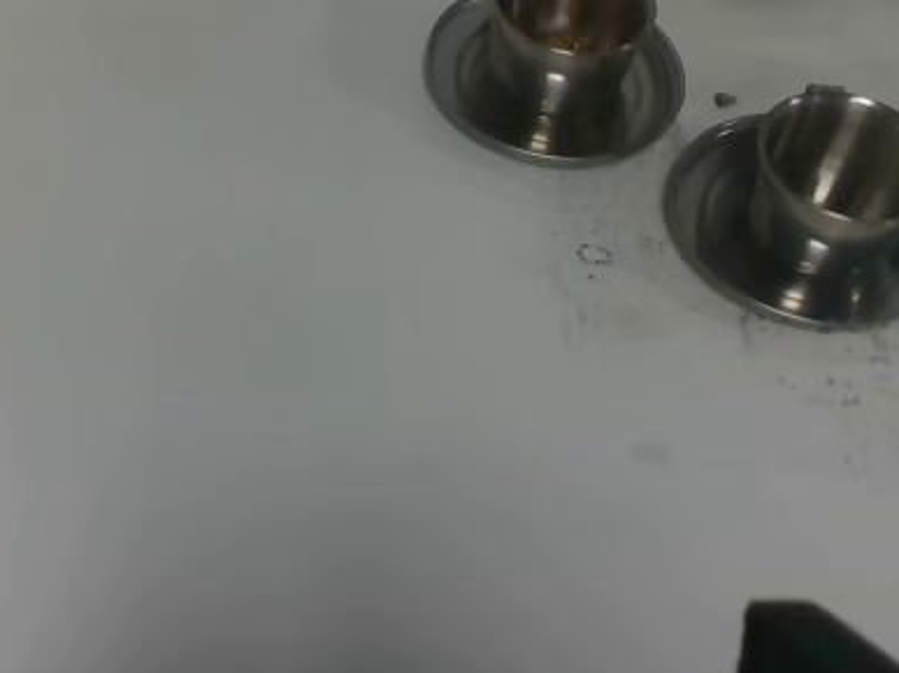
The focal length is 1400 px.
### In this picture, how far from the camera is the cup at pixel x=849, y=168?
Approx. 46.7 centimeters.

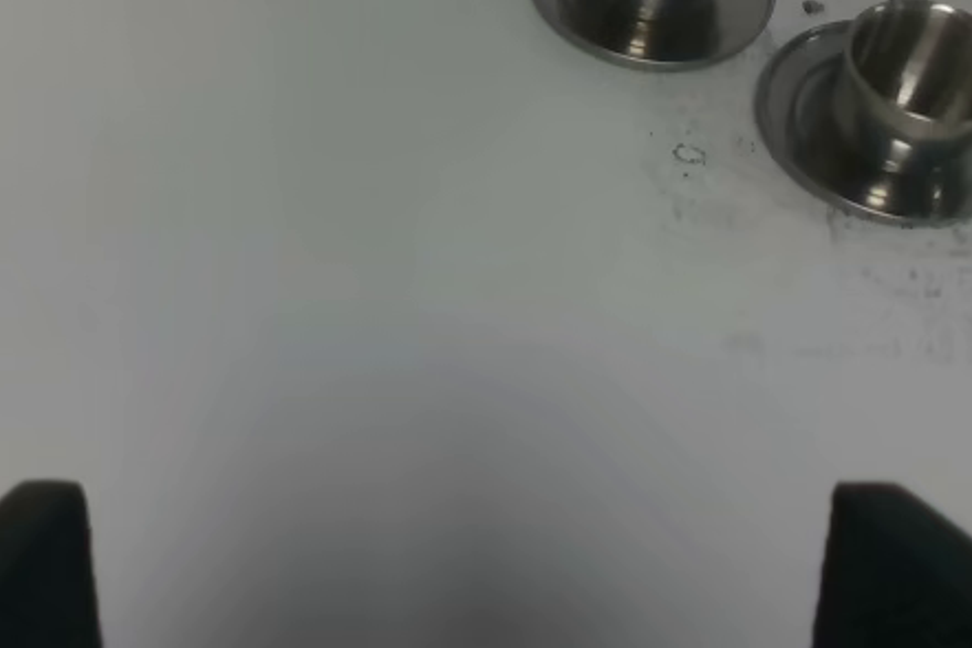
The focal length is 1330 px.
### In this picture, how far from the camera is the cup at pixel x=931, y=73?
Approx. 46.7 centimeters.

